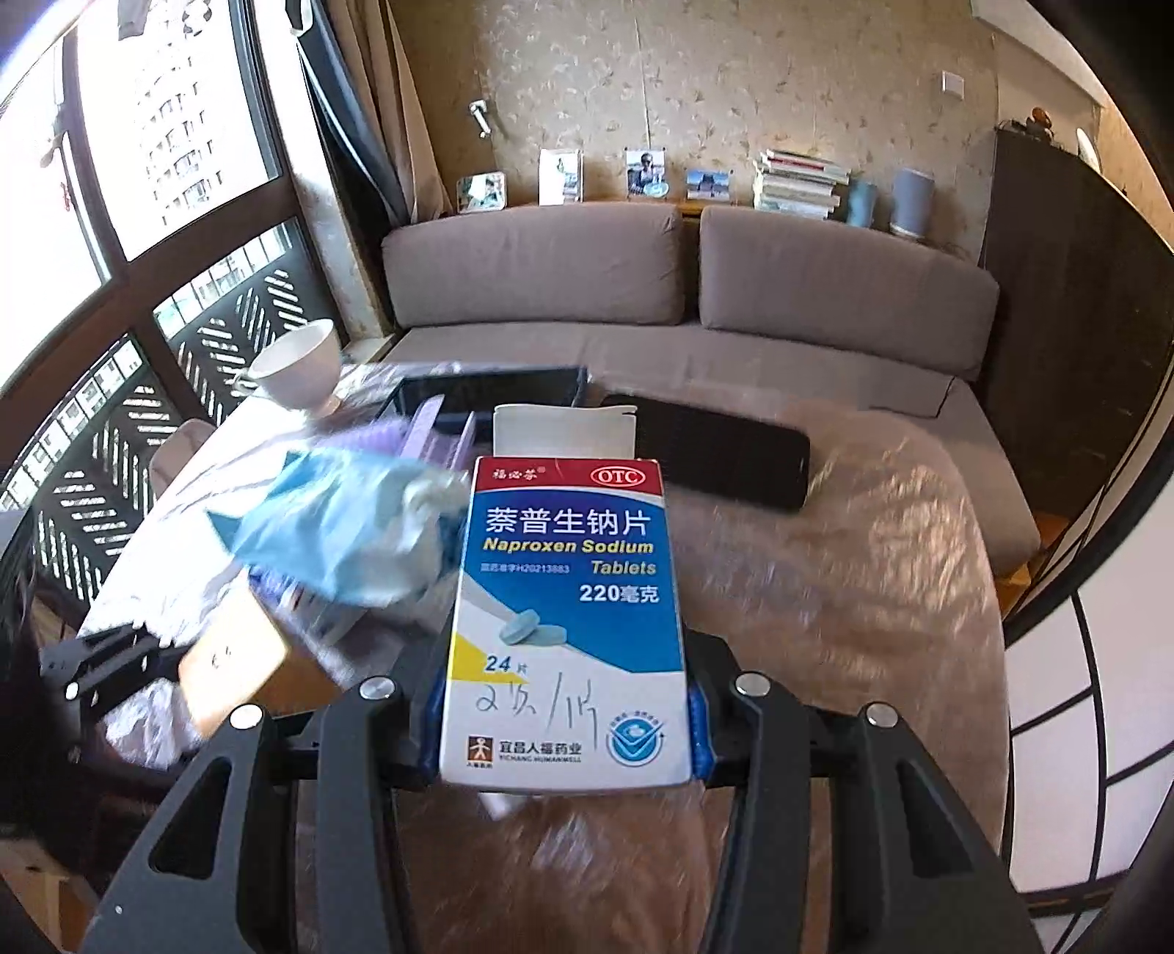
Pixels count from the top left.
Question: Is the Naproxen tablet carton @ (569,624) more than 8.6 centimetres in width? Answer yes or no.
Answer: No

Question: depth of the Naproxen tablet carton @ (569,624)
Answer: It's about 3.1 inches away.

